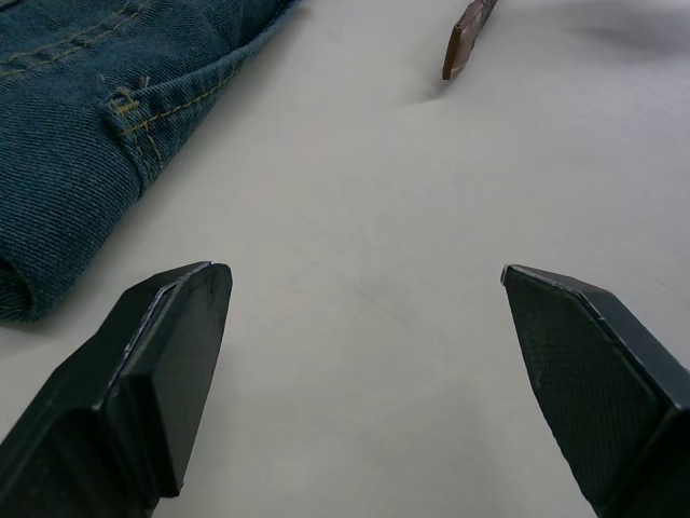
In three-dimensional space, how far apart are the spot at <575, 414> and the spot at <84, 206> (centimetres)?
13.1 centimetres
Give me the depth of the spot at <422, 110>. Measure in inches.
7.5 inches
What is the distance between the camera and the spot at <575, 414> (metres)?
0.073 metres
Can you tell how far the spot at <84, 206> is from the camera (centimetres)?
12.0 centimetres
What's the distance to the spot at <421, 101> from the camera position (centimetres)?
19.3 centimetres
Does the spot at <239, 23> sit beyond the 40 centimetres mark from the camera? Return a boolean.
false
